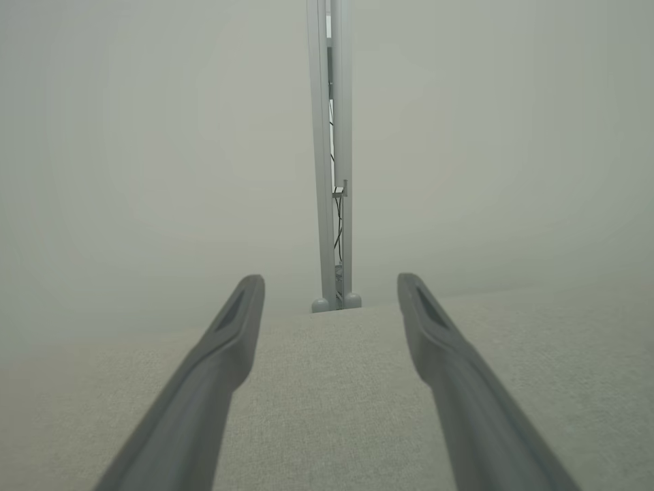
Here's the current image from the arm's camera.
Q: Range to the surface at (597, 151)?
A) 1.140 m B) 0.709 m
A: B) 0.709 m
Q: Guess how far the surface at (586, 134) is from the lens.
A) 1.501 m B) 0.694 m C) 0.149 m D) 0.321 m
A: B) 0.694 m
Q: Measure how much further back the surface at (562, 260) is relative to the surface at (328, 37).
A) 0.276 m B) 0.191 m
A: B) 0.191 m
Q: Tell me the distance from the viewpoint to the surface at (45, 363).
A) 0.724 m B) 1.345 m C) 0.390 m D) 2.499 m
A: C) 0.390 m
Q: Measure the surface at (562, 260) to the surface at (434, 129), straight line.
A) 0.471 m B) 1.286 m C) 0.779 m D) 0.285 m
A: A) 0.471 m
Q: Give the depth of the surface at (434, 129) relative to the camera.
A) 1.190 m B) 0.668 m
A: B) 0.668 m
